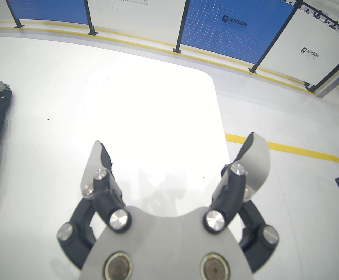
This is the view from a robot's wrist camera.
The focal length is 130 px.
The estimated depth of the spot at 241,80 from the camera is 80.6 in.
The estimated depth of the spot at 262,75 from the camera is 90.2 in.
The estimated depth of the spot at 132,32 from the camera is 81.4 in.
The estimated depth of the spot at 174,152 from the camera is 9.5 in.
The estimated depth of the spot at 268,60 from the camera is 83.6 in.
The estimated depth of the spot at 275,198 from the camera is 40.0 in.
